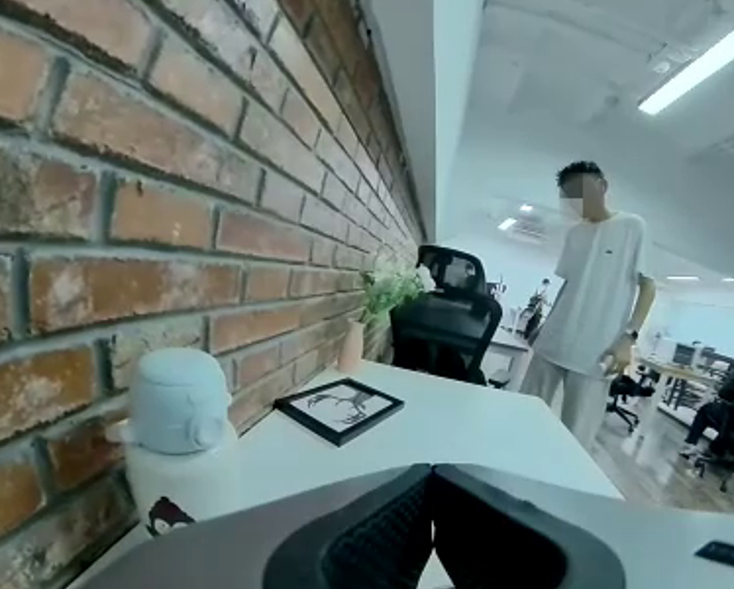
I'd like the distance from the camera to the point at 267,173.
About 14.2 inches
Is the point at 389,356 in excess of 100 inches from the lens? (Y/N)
N
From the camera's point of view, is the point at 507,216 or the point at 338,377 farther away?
The point at 507,216
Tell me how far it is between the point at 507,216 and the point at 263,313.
About 142.8 inches
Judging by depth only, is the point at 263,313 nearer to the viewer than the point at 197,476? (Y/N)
N
